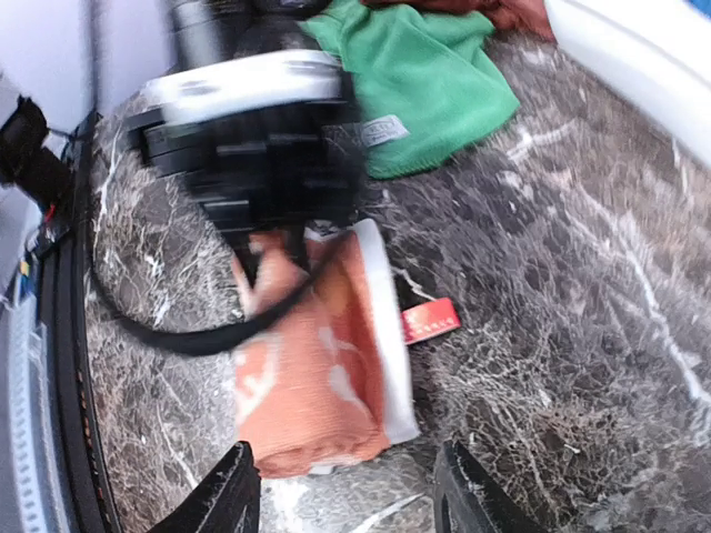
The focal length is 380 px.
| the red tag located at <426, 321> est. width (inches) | 0.6 |
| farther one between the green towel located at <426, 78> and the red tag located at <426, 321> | green towel |
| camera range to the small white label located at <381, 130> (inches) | 10.6 |
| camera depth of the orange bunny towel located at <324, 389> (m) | 0.139 |
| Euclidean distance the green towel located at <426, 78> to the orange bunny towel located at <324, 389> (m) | 0.249 |
